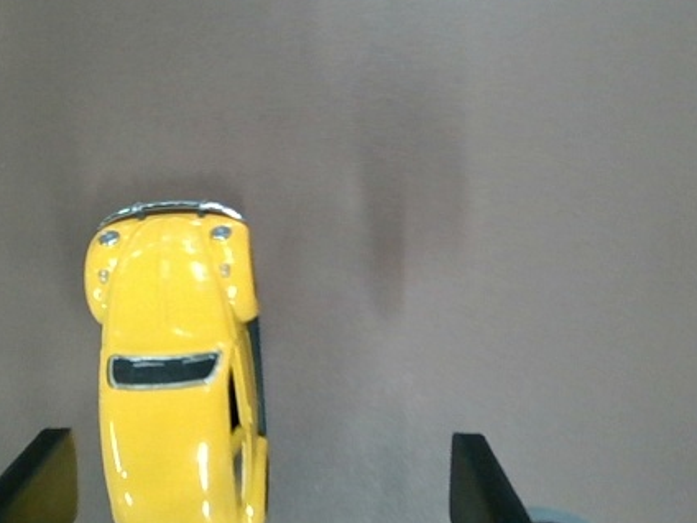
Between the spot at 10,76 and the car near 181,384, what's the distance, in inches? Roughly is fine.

Approximately 4 inches

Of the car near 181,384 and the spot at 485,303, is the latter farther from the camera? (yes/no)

Yes

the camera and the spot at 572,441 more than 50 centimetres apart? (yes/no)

No

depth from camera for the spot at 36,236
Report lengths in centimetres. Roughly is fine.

Approximately 18 centimetres

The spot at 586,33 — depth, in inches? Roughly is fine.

Approximately 7 inches

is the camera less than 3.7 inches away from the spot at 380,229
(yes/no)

No

